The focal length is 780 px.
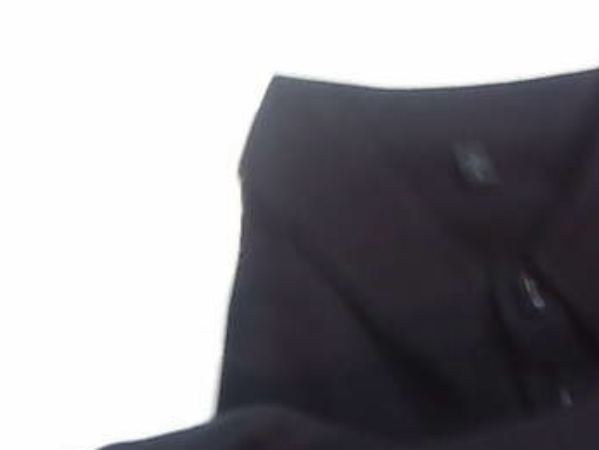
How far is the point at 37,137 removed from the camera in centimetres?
26.2

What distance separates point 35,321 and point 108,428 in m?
0.04

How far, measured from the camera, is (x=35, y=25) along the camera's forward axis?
0.27 meters

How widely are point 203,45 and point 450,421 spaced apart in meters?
0.17

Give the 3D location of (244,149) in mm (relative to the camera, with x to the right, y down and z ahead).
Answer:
(-21, -29, 297)

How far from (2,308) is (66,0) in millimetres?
116

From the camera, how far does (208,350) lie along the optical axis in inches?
10.58

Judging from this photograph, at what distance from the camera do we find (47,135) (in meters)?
0.26

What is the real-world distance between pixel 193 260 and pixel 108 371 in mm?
49

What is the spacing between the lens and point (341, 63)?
0.33 metres

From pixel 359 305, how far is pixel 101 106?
118 millimetres

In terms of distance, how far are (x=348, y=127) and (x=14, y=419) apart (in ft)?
0.55

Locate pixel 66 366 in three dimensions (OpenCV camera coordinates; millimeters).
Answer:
(-75, 45, 246)

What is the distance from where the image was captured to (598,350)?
316 mm

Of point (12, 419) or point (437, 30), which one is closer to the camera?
point (12, 419)

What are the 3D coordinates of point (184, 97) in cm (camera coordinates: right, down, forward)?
(-4.3, -4.8, 29.1)

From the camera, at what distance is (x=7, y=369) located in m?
0.24

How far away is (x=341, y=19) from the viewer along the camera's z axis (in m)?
0.34

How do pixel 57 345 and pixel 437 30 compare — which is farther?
pixel 437 30

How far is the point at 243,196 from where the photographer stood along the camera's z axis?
0.955ft
